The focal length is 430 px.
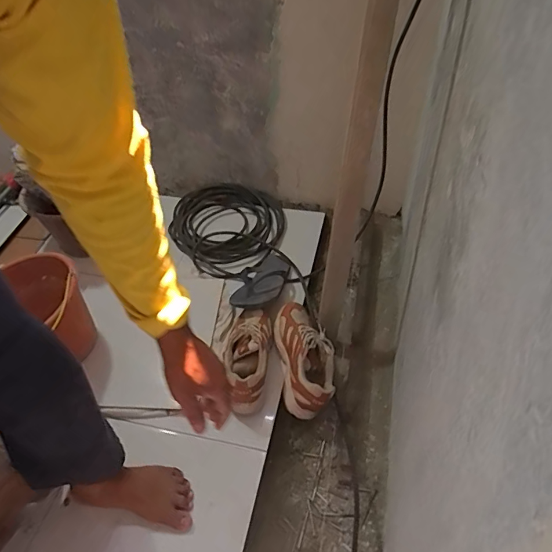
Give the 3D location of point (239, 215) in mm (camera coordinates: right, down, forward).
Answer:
(-124, -208, 1483)

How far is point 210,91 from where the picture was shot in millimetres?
1284

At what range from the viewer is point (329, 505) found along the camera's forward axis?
882mm

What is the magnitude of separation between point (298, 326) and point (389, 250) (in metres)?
0.47

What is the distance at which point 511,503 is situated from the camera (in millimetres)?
255

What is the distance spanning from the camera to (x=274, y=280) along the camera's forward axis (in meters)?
1.21

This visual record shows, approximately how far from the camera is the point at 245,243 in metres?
1.35

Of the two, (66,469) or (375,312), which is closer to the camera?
(66,469)

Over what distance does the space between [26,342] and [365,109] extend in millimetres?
708

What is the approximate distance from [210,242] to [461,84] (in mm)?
857

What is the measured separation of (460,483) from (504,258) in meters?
0.19

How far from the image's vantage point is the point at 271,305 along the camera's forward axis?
43.62 inches

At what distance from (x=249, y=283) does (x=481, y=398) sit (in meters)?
0.90

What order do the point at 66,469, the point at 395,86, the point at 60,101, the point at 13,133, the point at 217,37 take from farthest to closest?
1. the point at 395,86
2. the point at 217,37
3. the point at 66,469
4. the point at 13,133
5. the point at 60,101

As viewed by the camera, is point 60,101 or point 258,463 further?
point 258,463

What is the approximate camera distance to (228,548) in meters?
0.82

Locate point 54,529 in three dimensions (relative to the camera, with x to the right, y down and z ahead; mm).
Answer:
(-433, 494, 843)

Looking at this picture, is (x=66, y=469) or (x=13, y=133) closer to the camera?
(x=13, y=133)

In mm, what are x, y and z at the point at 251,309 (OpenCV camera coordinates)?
(-63, 86, 1101)

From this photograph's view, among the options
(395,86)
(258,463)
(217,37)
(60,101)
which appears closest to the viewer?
(60,101)

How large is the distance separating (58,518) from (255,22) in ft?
4.02

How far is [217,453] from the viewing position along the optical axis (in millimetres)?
944

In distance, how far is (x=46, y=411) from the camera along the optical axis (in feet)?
2.00
